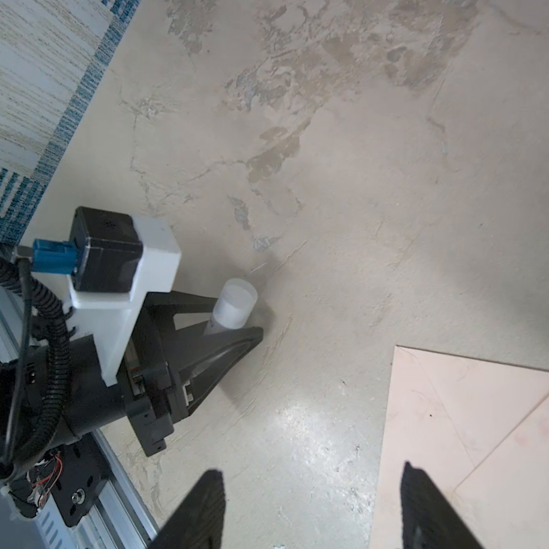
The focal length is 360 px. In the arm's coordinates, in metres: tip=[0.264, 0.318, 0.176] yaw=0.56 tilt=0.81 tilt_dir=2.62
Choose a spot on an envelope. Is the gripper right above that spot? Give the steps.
Envelope: pixel (486, 423)
Where the gripper would land: (417, 426)
Offset right in the picture ≈ 0.041 m
Offset up in the picture ≈ 0.004 m
Picture right, in the arm's axes = (cos(yaw), sin(yaw)) = (cos(0.56), sin(0.56)) = (0.847, 0.531)
Picture up, in the arm's axes = (-sin(yaw), cos(yaw)) = (-0.531, 0.847)
Move = offset right × picture right + offset up × picture up = 0.041 × (0.847, 0.531) + 0.004 × (-0.531, 0.847) = (0.033, 0.025) m
New position = tip + move = (0.264, 0.318) + (0.033, 0.025) = (0.297, 0.343) m
Length of the move = √(0.033² + 0.025²) = 0.041 m
Lined up (within 0.02 m)? 0.041 ≥ 0.02, so no
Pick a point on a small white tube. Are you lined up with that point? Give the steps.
Small white tube: pixel (240, 296)
Where the gripper would land: (417, 426)
Offset right in the picture ≈ -0.114 m
Offset up in the picture ≈ 0.085 m
Picture right, in the arm's axes = (cos(yaw), sin(yaw)) = (cos(0.56), sin(0.56)) = (0.847, 0.531)
Picture up, in the arm's axes = (-sin(yaw), cos(yaw)) = (-0.531, 0.847)
Move = offset right × picture right + offset up × picture up = -0.114 × (0.847, 0.531) + 0.085 × (-0.531, 0.847) = (-0.142, 0.011) m
New position = tip + move = (0.264, 0.318) + (-0.142, 0.011) = (0.122, 0.329) m
Length of the move = √((-0.142)² + 0.011²) = 0.142 m
Lined up (within 0.02 m)? 0.142 ≥ 0.02, so no
